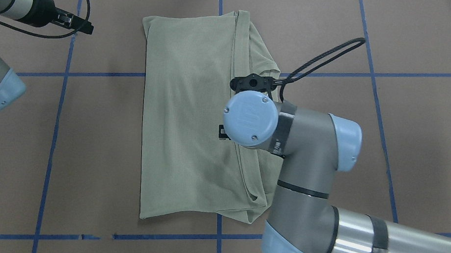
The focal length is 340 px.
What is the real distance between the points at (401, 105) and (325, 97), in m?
0.192
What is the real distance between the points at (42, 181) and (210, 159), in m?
0.390
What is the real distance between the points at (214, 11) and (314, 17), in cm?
28.4
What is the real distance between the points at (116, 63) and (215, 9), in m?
0.314
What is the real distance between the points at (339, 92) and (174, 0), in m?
0.525
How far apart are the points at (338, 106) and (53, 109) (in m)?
0.714
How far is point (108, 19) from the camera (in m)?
0.955
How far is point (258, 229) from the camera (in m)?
0.763
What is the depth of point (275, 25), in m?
0.955
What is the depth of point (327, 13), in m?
0.972
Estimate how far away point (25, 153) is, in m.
0.822
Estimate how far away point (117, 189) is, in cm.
79.1
